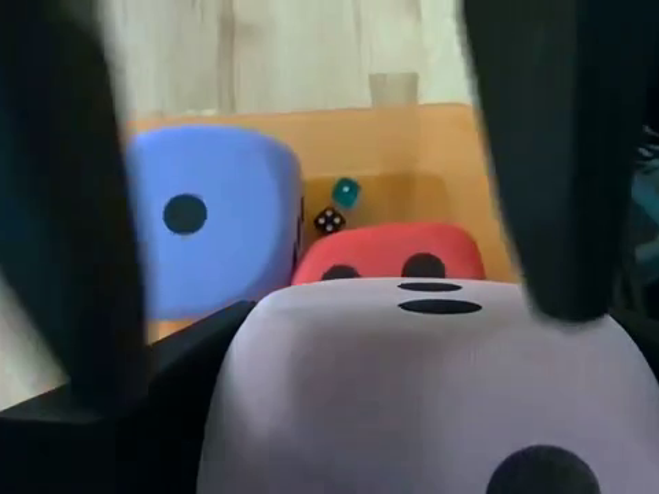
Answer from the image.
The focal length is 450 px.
Which side of the magenta die near (386, 258), right or left from the camera's view, is nearer to the purple die near (207, 218) for a hand to reach in?
Answer: left
In a swap of the magenta die near (386, 258) and the purple die near (207, 218), is the magenta die near (386, 258)'s trip across the image toward the left or right?
Answer: left
